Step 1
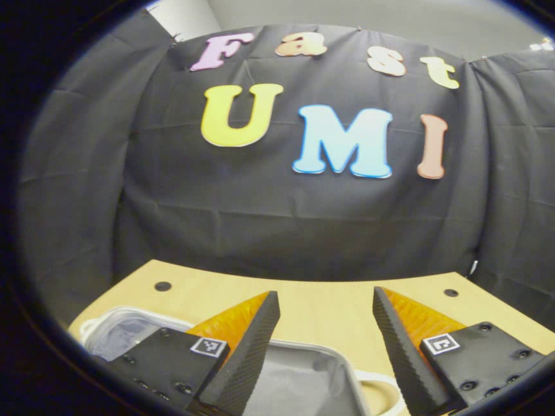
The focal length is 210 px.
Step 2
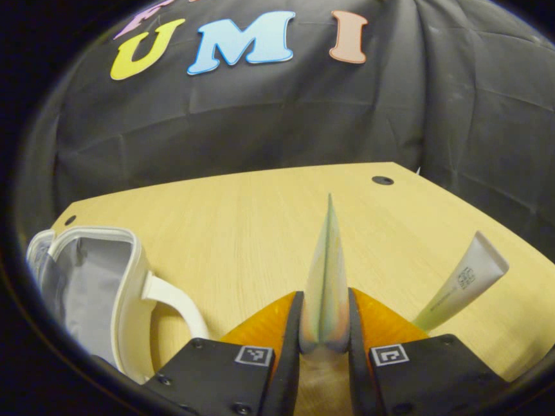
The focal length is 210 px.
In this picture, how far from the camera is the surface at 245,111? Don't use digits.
Sixty-five centimetres

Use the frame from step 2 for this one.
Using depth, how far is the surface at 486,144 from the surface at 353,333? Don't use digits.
Seventy-eight centimetres

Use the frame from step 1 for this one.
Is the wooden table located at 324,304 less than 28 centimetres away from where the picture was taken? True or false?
False

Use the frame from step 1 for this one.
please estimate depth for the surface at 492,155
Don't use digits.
Fifty-two centimetres

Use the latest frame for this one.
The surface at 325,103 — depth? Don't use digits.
Sixty-six centimetres

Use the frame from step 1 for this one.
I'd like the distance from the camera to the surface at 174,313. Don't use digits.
Forty-one centimetres

